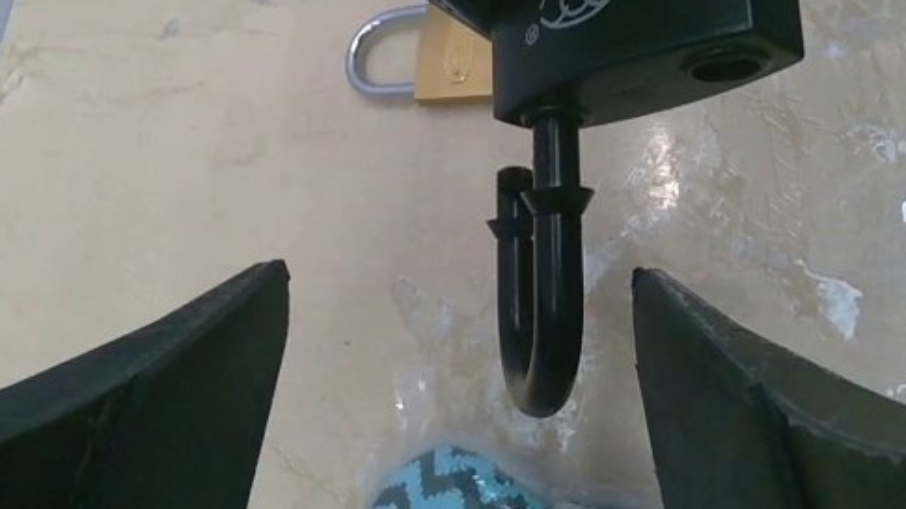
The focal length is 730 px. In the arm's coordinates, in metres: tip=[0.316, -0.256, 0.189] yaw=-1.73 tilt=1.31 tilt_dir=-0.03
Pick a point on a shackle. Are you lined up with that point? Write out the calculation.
Shackle: pixel (543, 302)
Going straight down, the gripper lands at: (653, 395)
Offset right in the picture ≈ 0.024 m (measured parallel to the ground, though from here the point appears left of the landing spot)
Offset up in the picture ≈ -0.009 m (measured parallel to the ground, though from here the point appears above the landing spot)
Picture right, in the arm's axes = (cos(yaw), sin(yaw)) = (cos(-1.73), sin(-1.73)) = (-0.159, -0.987)
Picture up, in the arm's axes = (-sin(yaw), cos(yaw)) = (0.987, -0.159)
Move = offset right * picture right + offset up * picture up = 0.024 * (-0.159, -0.987) + (-0.009) * (0.987, -0.159) = (-0.013, -0.022) m
Target = tip + move = (0.316, -0.256) + (-0.013, -0.022) = (0.303, -0.278) m
Distance to move = sqrt((-0.013)^2 + (-0.022)^2) = 0.026 m
Lined up (within 0.02 m)? 0.026 >= 0.02, so no
